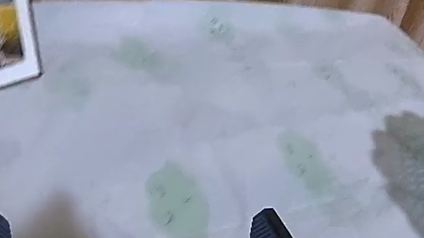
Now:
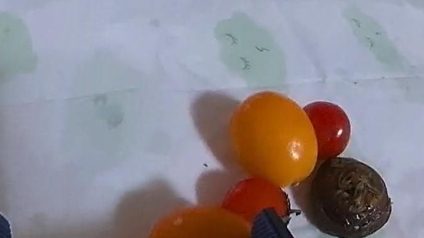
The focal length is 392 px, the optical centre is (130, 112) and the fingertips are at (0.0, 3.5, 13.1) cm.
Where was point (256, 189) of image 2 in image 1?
out of view
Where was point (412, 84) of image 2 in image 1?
[340, 206]
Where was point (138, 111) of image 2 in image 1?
out of view
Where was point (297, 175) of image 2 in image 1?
out of view
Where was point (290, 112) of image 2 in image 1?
out of view
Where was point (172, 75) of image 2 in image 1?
[102, 235]
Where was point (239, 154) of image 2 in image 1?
out of view
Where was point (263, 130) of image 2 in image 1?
out of view
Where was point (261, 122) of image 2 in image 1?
out of view
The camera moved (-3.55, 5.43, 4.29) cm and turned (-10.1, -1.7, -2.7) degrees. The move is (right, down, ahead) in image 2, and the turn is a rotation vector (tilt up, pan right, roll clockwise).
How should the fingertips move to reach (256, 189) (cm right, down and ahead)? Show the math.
Match in image 1: out of view, so can't triangulate
Estimated depth ≈ 14.5 cm
Right of the camera ≈ 4.9 cm
Down from the camera ≈ 3.0 cm
Offset = (right, down, depth) − fingertips = (4.9, 3.0, 14.5) − (0.0, 3.5, 13.1) = (4.9, -0.5, 1.4) cm
Between the fingers? maybe
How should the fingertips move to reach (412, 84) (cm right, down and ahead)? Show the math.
Match in image 1: (340, 206)
Lens distortion: too large to triangulate
Estimated depth ≈ 23.1 cm
Right of the camera ≈ 20.6 cm
Down from the camera ≈ -2.1 cm
Offset = (right, down, depth) − fingertips = (20.6, -2.1, 23.1) − (0.0, 3.5, 13.1) = (20.6, -5.6, 10.0) cm
Between the fingers? no
